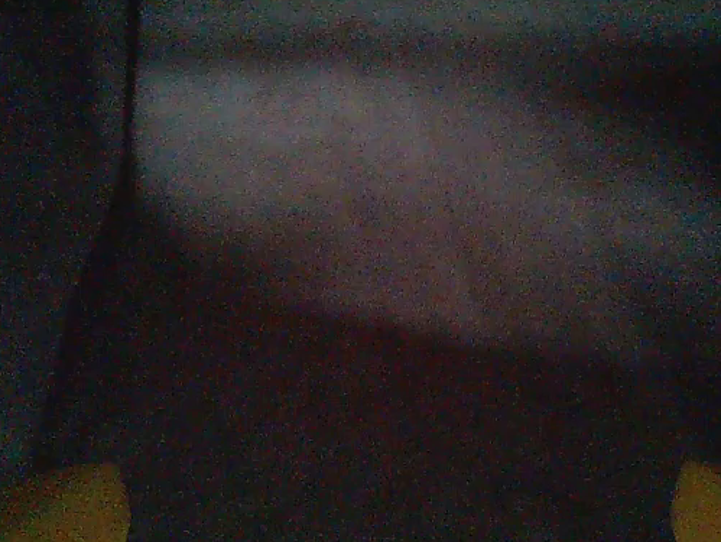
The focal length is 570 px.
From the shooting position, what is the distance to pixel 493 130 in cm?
14.9

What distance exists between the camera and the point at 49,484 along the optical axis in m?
0.083

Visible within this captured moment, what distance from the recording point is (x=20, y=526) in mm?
72

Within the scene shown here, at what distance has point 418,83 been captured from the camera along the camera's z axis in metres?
0.161

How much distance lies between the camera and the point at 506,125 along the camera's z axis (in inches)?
5.84

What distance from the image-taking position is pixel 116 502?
9.4 cm

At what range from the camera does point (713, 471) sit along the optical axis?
0.264 ft

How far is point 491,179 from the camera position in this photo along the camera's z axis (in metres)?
0.144
